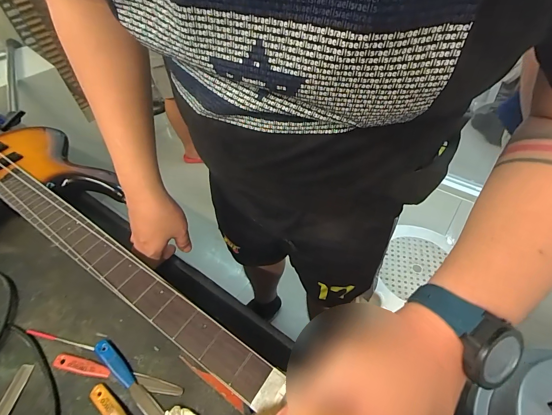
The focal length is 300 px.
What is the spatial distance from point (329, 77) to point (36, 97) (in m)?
1.447

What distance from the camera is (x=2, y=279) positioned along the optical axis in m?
0.506

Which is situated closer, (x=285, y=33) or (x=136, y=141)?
(x=285, y=33)

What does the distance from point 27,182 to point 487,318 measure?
2.421ft

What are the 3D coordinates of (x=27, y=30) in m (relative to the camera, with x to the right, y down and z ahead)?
(-1.449, -1.028, 1.746)

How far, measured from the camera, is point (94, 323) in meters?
0.449

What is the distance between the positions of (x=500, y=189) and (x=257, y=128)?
0.219 metres

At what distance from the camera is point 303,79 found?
7.64 inches

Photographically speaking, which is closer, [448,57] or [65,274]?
[448,57]

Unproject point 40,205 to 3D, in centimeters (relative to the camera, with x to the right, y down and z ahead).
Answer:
(-41.7, -0.4, 52.9)

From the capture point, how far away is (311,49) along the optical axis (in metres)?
0.178

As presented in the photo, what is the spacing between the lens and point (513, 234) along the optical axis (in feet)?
0.719

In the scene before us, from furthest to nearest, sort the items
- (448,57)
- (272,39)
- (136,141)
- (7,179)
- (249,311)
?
(7,179) > (249,311) > (136,141) > (272,39) > (448,57)

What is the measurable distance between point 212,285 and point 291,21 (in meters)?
0.399

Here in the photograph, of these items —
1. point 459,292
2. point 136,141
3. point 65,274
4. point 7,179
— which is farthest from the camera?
point 7,179

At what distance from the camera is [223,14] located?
18.8 cm

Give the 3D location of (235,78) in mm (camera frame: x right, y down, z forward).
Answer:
(-29, -93, 216)

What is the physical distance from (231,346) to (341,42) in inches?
12.81

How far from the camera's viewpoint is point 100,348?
0.414 metres

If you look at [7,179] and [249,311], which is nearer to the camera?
[249,311]

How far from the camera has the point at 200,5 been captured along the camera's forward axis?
0.187 meters

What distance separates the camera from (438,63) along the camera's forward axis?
0.550 ft

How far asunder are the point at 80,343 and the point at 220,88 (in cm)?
41.3
